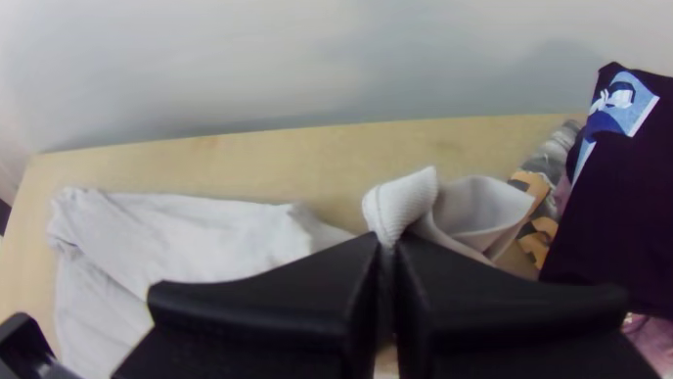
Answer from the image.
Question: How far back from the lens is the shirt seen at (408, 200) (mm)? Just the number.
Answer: 101

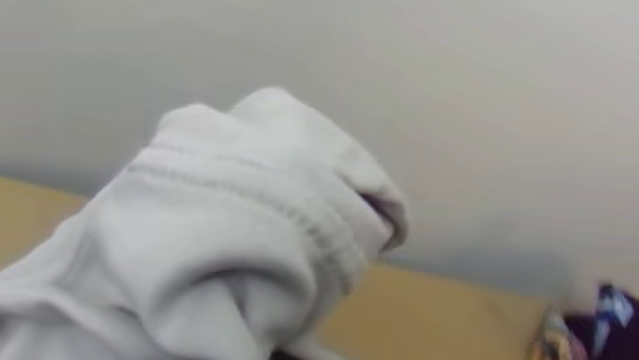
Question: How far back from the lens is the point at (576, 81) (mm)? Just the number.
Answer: 588

